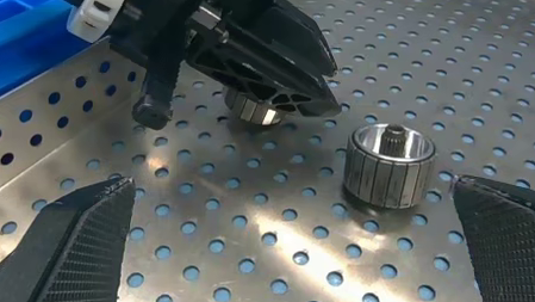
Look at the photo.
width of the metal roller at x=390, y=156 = 3.5 cm
